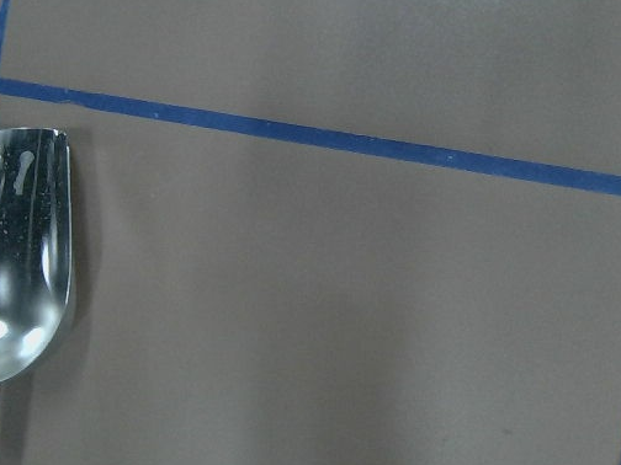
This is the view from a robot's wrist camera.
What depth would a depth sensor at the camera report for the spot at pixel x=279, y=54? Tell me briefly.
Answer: Estimated at 32cm.
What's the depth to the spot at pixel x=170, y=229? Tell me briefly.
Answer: It's 33cm away.
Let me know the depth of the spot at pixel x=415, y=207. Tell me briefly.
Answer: Approximately 31cm.
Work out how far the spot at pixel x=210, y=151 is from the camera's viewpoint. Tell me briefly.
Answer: 33cm, roughly.
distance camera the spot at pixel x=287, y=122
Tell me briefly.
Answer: Around 32cm.
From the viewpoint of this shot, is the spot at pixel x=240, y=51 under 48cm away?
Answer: yep
